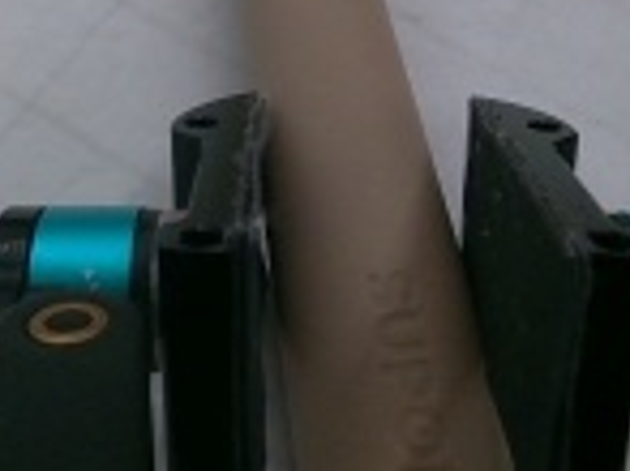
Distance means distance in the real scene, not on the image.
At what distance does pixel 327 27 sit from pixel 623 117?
0.158ft

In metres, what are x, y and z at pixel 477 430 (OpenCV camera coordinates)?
(0.014, 0.017, 0.085)

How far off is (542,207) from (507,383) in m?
0.02

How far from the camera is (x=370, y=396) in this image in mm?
86

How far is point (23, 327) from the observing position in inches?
2.58

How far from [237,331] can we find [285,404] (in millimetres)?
26

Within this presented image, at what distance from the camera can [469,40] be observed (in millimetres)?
128

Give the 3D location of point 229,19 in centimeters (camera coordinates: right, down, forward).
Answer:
(-1.2, -3.0, 12.4)

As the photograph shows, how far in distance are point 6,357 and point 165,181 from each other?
53mm

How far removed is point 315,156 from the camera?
95 mm

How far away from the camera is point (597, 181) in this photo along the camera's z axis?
121 mm

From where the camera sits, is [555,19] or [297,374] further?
[555,19]

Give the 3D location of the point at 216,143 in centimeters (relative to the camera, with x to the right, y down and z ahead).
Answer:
(-0.9, -0.9, 8.5)

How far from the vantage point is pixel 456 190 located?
0.347 ft

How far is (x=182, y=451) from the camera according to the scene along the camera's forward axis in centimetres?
7.3

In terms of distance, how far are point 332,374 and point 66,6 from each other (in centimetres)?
6.5

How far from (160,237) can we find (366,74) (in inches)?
1.46

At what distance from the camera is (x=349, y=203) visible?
0.303ft

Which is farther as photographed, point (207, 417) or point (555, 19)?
point (555, 19)

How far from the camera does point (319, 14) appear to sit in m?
0.10
